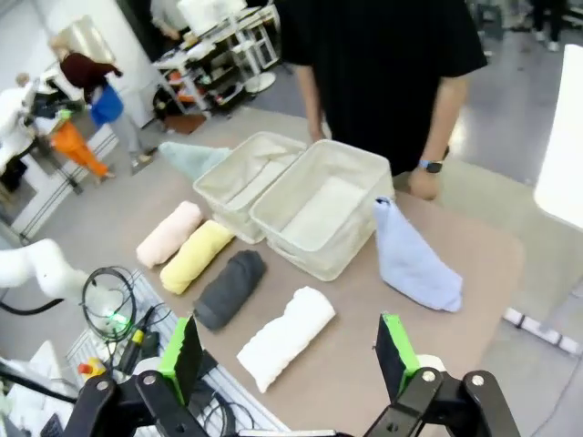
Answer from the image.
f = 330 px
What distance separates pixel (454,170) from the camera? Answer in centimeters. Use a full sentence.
Pixel (454,170) lies at roughly 193.6 centimeters from the camera.
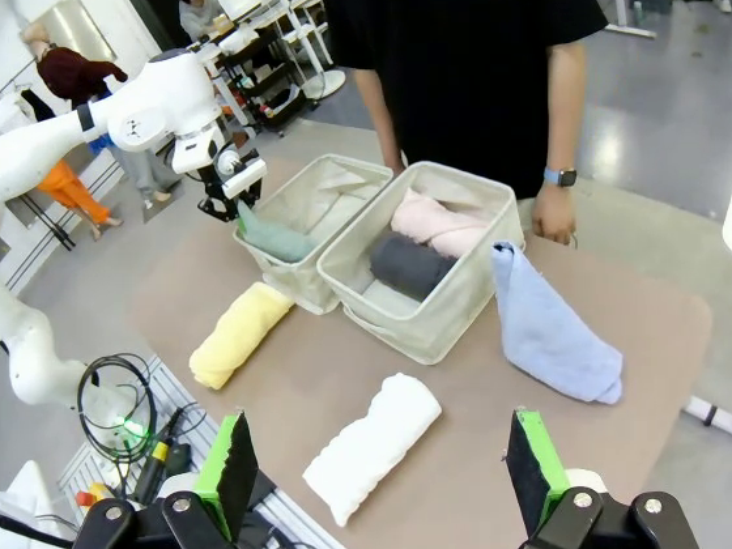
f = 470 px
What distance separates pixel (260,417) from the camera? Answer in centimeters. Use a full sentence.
Pixel (260,417) lies at roughly 78.5 centimeters from the camera.
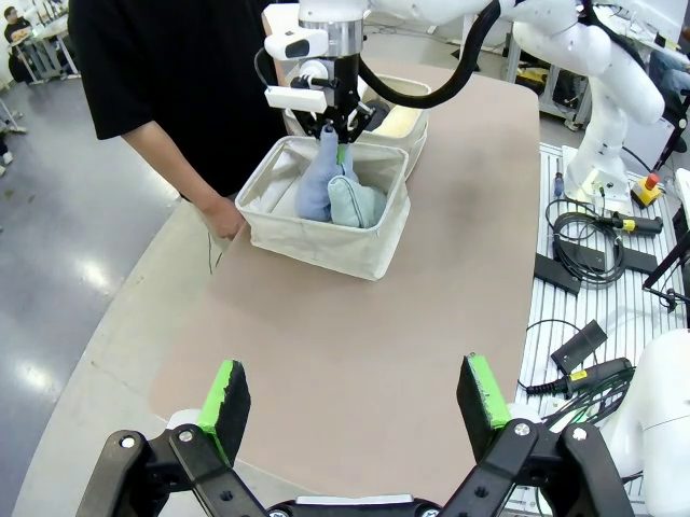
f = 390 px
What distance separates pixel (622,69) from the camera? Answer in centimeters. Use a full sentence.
Pixel (622,69) lies at roughly 61.2 centimeters from the camera.
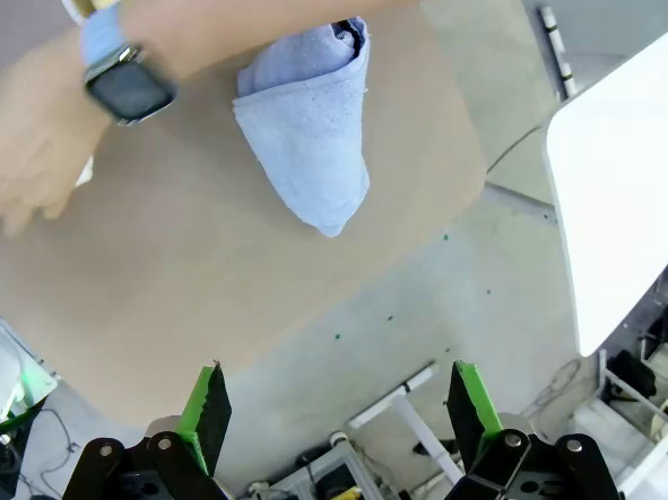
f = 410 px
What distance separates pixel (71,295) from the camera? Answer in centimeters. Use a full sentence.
Pixel (71,295) lies at roughly 38.4 centimeters from the camera.
